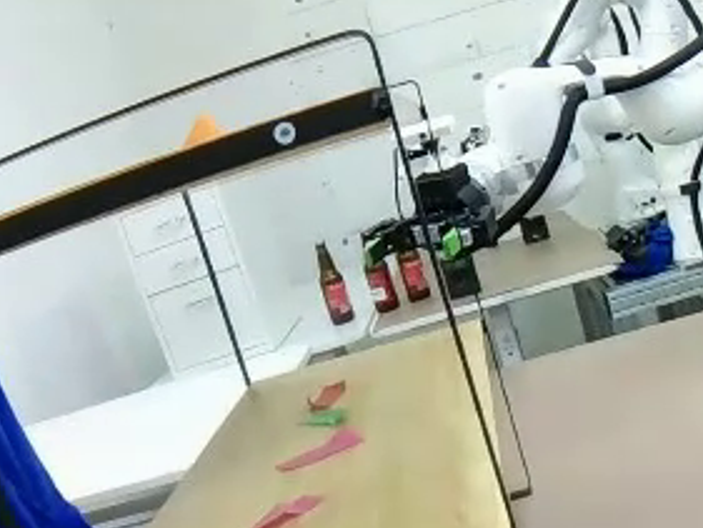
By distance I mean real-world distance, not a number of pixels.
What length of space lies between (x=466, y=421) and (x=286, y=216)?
2.434 meters

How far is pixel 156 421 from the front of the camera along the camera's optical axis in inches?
59.46

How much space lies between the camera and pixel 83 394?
2227 millimetres

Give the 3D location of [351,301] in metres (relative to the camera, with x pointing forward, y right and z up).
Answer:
(2.263, 0.000, -0.092)

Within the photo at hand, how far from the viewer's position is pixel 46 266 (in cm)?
223.5

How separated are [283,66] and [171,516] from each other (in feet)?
0.891

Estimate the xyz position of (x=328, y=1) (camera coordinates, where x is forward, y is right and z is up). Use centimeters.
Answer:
(352.5, -9.9, 104.6)

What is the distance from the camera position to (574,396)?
939 mm

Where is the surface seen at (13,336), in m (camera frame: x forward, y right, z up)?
(2.008, -0.784, -0.154)

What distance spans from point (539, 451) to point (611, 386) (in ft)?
0.520

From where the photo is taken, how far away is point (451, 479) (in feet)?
1.363

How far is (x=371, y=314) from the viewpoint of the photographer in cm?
221.3

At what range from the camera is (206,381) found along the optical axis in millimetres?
1705

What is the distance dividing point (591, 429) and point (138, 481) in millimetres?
642

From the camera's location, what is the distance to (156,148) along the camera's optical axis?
33.3 centimetres

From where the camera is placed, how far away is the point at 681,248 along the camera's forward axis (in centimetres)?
207.8
